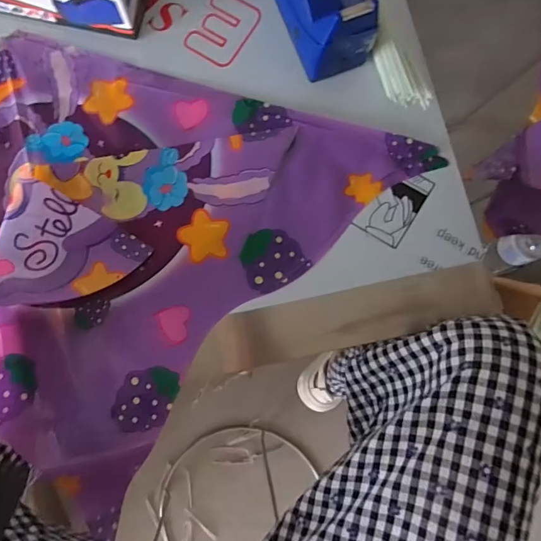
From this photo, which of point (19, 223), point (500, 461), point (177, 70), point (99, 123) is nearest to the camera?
point (500, 461)

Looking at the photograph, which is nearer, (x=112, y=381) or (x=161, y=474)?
(x=112, y=381)

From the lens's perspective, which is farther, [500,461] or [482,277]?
[482,277]

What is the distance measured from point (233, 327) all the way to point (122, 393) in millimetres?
478

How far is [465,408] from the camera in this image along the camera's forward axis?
15.50 inches

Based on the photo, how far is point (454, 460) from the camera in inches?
15.19

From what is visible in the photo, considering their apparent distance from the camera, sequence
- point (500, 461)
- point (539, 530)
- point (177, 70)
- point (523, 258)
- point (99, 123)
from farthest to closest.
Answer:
point (539, 530), point (523, 258), point (177, 70), point (99, 123), point (500, 461)

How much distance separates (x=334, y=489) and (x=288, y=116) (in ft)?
1.349

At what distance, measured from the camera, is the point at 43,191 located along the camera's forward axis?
41.7 centimetres

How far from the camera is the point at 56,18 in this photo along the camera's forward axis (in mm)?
459

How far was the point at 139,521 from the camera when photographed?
83.6 centimetres

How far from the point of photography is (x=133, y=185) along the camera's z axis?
46.3 cm

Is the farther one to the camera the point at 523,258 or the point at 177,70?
the point at 523,258

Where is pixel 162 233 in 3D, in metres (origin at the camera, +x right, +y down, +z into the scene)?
(-0.129, -0.044, 0.459)

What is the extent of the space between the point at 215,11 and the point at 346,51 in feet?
0.588

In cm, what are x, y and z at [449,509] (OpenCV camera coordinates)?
(14.7, 20.2, 37.8)

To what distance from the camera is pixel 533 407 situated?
38.5 cm

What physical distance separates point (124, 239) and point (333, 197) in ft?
0.817

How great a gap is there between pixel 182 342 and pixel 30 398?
18.2 centimetres

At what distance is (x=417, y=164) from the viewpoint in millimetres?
496

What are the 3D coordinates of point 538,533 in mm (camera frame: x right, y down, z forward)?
(562, 562, 990)

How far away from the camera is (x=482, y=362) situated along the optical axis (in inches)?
15.68

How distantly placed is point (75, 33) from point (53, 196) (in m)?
0.236
